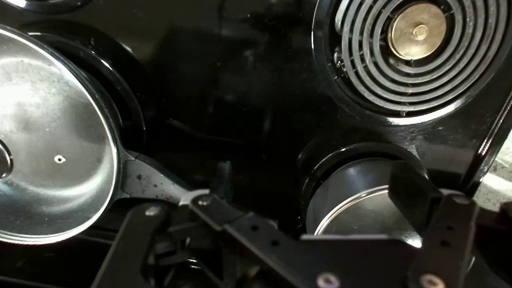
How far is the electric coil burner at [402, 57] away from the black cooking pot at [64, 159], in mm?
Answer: That's roughly 455 mm.
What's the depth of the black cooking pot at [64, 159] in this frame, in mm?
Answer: 396 mm or so.
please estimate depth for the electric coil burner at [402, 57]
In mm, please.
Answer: Roughly 354 mm from the viewpoint.
